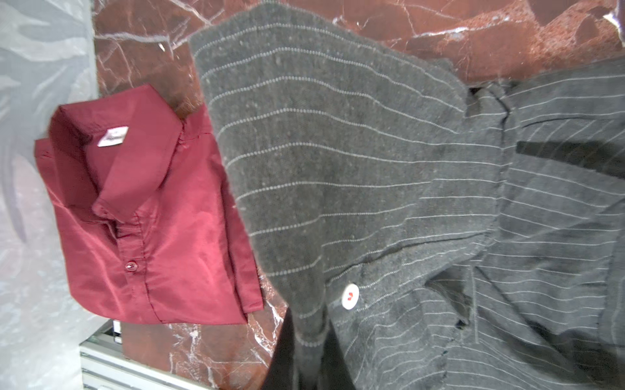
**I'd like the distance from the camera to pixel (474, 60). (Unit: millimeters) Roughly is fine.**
I'd say 186 millimeters.

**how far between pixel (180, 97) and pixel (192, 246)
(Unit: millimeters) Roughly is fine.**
Close to 159 millimeters.

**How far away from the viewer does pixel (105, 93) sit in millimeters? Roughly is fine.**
Pixel (105, 93) sits about 274 millimeters away.

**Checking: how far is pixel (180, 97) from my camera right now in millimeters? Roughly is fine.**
Pixel (180, 97) sits about 252 millimeters away.

